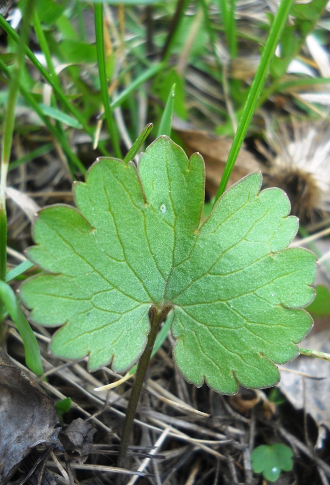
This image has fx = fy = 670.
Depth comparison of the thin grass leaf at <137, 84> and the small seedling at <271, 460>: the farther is the thin grass leaf.
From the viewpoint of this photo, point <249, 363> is 11 centimeters away.
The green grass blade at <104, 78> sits 13 centimeters from the camera.
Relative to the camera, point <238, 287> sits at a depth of 11 centimeters.
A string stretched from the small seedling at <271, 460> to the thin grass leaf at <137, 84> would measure 9 centimeters.
